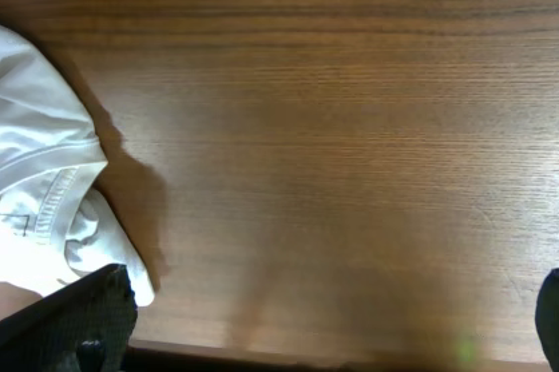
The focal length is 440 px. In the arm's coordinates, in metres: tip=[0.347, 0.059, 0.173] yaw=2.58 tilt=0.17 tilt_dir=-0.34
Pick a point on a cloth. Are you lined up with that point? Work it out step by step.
Cloth: at (8, 157)
Spot straight below the gripper: (388, 51)
Gap right in the image ≈ -0.256 m
Gap up in the image ≈ -0.077 m
Image right, in the arm's axes = (cos(yaw), sin(yaw)) = (cos(2.58), sin(2.58)) = (-0.846, 0.533)
Image up, in the arm's axes = (-sin(yaw), cos(yaw)) = (-0.533, -0.846)
Move = gap right * image right + gap up * image up = -0.256 * (-0.846, 0.533) + (-0.077) * (-0.533, -0.846) = (0.258, -0.071) m
Target = tip + move = (0.347, 0.059) + (0.258, -0.071) = (0.605, -0.012) m
Distance to move = sqrt(0.258^2 + (-0.071)^2) = 0.268 m
Lined up (within 0.02 m)? 0.268 >= 0.02, so no
